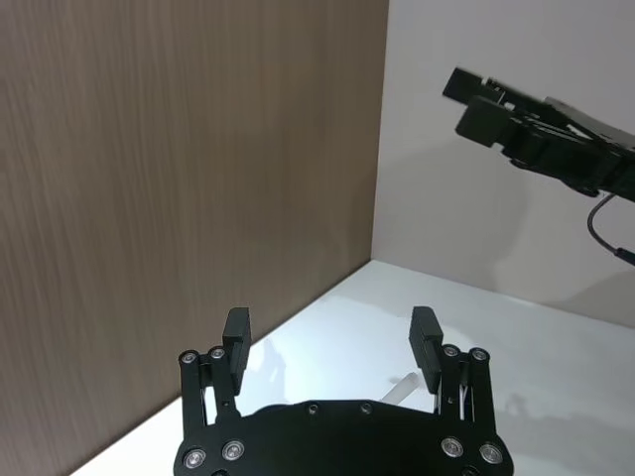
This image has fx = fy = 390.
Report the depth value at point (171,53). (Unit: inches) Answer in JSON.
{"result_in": 13.5}
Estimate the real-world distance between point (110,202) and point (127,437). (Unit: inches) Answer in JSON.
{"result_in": 9.3}
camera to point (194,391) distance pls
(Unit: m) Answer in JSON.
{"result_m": 0.140}
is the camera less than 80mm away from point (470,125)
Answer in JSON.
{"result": false}
